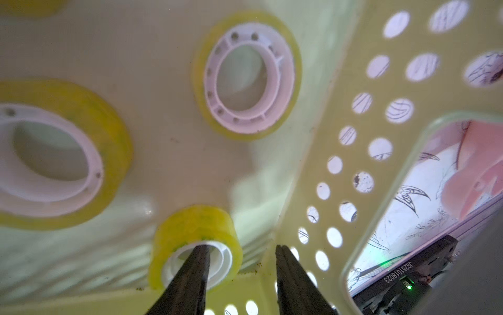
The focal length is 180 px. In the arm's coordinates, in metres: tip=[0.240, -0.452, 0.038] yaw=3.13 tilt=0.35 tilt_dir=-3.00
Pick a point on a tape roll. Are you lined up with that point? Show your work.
Tape roll: pixel (201, 224)
Where the gripper would land: (243, 248)
Offset right in the picture: about -0.020 m
Offset up in the picture: about 0.020 m
Picture right, in the arm's axes = (cos(yaw), sin(yaw)) = (cos(3.13), sin(3.13)) = (-1.000, 0.012)
Picture up, in the arm's axes = (-sin(yaw), cos(yaw)) = (-0.012, -1.000)
Move = offset right * picture right + offset up * picture up = -0.020 * (-1.000, 0.012) + 0.020 * (-0.012, -1.000) = (0.020, -0.020) m
New position = tip + move = (0.240, -0.452) + (0.020, -0.020) = (0.260, -0.472) m
Distance to move = sqrt(0.020^2 + (-0.020)^2) = 0.028 m
Lined up (within 0.02 m)? 0.028 >= 0.02, so no
